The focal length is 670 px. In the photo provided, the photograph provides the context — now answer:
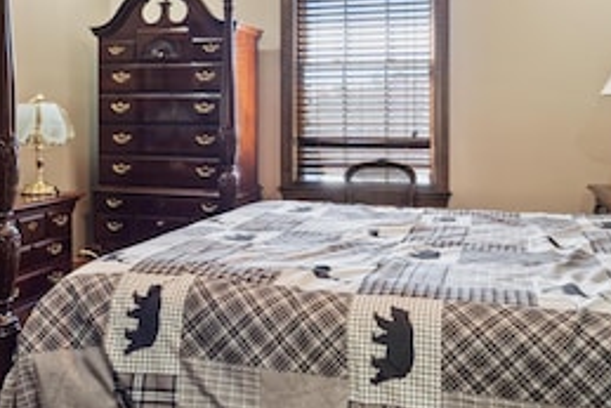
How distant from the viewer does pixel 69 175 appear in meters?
4.27

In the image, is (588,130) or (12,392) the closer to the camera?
(12,392)

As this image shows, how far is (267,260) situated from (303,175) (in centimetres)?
266

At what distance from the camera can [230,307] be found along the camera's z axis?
153 cm

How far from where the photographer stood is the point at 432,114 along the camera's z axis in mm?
4090

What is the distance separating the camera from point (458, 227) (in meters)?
2.41

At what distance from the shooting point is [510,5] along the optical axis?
3.89 m

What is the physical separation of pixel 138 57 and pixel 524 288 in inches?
120

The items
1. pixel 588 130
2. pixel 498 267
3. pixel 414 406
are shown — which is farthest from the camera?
pixel 588 130

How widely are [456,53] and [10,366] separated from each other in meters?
3.14

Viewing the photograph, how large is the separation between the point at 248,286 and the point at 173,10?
3153 millimetres

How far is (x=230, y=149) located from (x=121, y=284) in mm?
1747

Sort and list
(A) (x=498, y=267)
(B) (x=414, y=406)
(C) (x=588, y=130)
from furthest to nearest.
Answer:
1. (C) (x=588, y=130)
2. (A) (x=498, y=267)
3. (B) (x=414, y=406)

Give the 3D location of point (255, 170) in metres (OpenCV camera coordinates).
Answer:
(-0.33, -0.23, 4.37)

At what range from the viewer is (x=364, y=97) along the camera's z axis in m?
4.26

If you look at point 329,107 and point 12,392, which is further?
point 329,107

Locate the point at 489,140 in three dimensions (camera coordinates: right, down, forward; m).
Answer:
(1.11, -0.40, 4.01)

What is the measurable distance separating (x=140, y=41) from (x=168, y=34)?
0.62 ft

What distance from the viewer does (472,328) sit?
1.38 metres

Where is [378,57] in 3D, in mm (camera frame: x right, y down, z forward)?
(466, -950, 4211)

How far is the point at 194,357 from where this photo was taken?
153cm

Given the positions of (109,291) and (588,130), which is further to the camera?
(588,130)

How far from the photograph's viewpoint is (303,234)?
2.24 m
